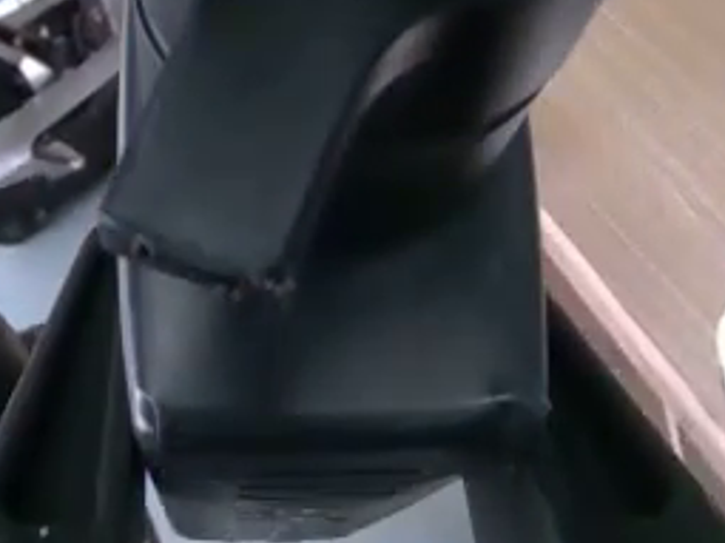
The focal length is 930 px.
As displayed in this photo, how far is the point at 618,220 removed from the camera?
0.651m

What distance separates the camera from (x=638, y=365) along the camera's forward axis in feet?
1.913

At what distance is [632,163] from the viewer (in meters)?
0.674

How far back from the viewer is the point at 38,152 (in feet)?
6.733

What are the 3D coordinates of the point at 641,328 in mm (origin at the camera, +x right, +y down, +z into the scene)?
(165, 34, 596)

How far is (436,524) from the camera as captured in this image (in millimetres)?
1305

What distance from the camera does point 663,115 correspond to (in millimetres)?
691

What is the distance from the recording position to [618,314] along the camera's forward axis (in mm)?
607

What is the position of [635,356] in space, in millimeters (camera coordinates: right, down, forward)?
(159, 51, 587)

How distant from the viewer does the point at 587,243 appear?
648 millimetres

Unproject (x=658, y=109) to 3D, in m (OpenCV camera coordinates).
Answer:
(0.203, -0.115, 0.695)

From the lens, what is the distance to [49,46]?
87.51 inches
